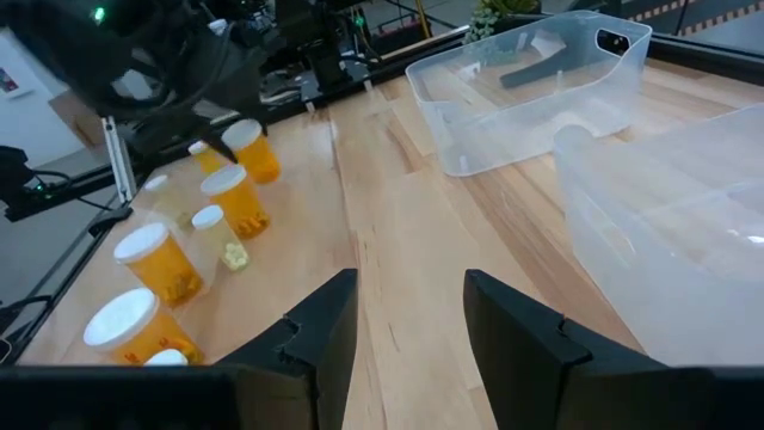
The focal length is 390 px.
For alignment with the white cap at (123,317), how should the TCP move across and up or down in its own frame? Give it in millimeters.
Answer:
left: 173 and down: 89
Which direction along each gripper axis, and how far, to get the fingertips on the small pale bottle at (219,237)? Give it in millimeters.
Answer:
left: 153, down: 81 and forward: 218
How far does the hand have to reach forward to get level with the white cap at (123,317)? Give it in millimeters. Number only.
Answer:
109
